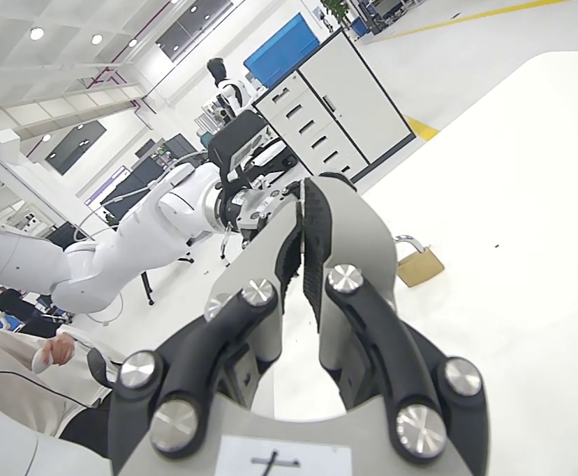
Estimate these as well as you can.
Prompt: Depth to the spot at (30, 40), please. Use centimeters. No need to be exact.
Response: 428 cm

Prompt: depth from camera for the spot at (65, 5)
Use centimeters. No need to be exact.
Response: 420 cm

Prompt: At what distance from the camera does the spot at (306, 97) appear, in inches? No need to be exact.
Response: 89 in

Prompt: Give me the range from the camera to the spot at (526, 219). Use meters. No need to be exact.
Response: 0.32 m

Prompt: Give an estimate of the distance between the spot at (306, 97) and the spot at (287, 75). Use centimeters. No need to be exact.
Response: 20 cm

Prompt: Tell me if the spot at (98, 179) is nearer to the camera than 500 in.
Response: yes

